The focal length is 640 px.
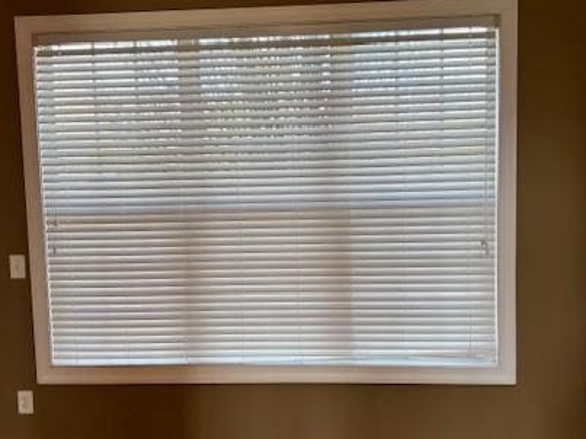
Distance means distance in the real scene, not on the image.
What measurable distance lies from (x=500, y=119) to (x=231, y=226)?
4.56ft

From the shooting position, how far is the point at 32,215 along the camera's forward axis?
325cm

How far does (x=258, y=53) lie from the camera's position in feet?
10.2

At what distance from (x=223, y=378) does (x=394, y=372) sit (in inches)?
34.2

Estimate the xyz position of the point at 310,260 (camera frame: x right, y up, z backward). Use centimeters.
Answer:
(9, -21, -317)

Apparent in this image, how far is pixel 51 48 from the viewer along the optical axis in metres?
3.20

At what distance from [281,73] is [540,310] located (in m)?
1.70

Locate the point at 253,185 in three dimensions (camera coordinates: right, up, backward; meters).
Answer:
(-0.19, 0.17, -3.16)

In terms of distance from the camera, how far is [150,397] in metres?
3.31

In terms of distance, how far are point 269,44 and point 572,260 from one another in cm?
179

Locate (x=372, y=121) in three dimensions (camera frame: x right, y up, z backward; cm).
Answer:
(38, 47, -307)

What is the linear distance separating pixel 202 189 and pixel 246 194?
22 cm

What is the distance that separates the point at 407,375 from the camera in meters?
3.15

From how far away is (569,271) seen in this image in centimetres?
304

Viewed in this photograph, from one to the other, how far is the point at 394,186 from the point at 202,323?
3.89 feet

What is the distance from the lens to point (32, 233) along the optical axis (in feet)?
10.7

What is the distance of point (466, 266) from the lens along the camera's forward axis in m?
3.09

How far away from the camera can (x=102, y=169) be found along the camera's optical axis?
3.22 metres
